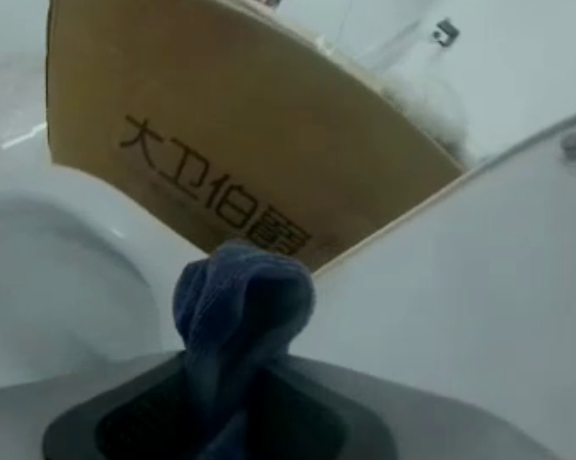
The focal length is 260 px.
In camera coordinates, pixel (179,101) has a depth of 31 cm.
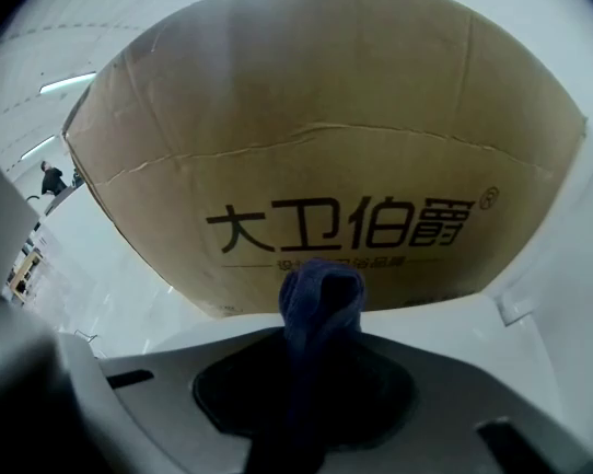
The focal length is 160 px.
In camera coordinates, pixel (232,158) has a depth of 15 cm.
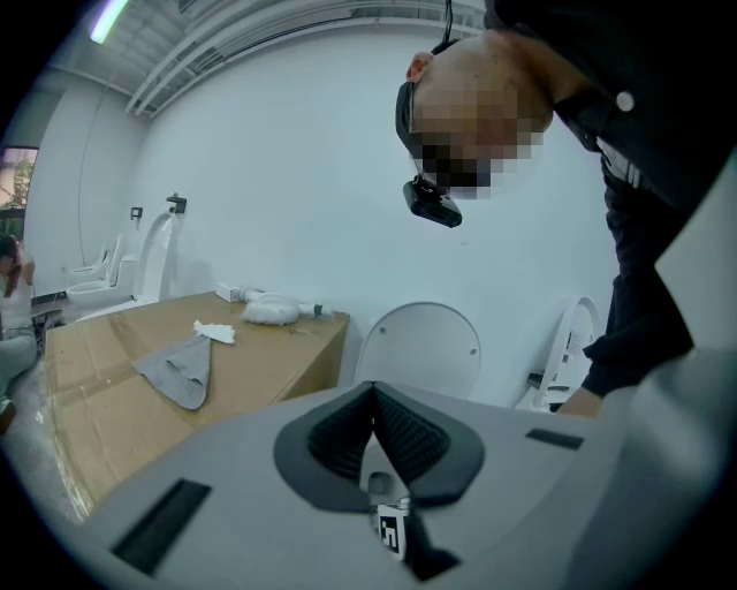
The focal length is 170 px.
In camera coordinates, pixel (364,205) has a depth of 63 cm.
